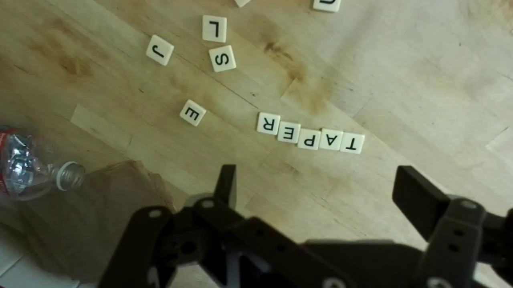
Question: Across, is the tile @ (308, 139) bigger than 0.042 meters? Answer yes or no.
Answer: no

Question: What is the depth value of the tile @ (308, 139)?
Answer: About 26.5 centimeters.

